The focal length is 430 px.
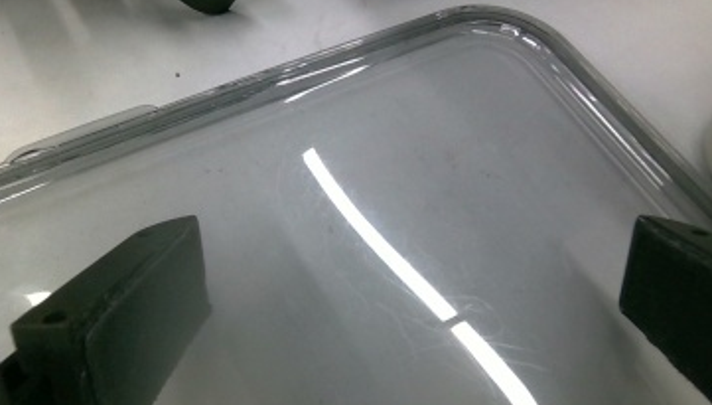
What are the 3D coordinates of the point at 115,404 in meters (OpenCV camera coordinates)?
(-0.033, 0.028, 0.060)

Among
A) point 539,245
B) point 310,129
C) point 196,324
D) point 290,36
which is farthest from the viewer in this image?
point 290,36

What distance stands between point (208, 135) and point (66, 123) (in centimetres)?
4.6

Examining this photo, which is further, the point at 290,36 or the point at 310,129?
the point at 290,36

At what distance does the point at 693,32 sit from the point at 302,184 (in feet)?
0.468

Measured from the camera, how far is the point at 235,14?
0.509 feet

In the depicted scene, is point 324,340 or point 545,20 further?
point 545,20

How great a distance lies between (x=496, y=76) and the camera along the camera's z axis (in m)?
0.135

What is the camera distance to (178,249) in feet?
0.253

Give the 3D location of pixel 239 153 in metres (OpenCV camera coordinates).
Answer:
(-0.034, -0.014, 0.126)

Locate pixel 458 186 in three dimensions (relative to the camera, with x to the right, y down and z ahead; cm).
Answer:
(2.8, -0.4, 11.6)

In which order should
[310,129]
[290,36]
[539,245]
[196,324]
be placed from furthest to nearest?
[290,36] > [310,129] > [539,245] > [196,324]

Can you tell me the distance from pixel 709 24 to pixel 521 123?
0.084 meters

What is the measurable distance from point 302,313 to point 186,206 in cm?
4.5

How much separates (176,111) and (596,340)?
0.424 ft

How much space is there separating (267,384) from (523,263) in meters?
0.067

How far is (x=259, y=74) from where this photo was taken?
0.450 ft

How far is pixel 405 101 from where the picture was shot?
13.2 cm

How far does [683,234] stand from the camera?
0.226ft

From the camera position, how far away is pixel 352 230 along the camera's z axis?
0.112 meters

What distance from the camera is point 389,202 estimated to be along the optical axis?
115 millimetres

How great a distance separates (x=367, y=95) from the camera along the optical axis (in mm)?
133
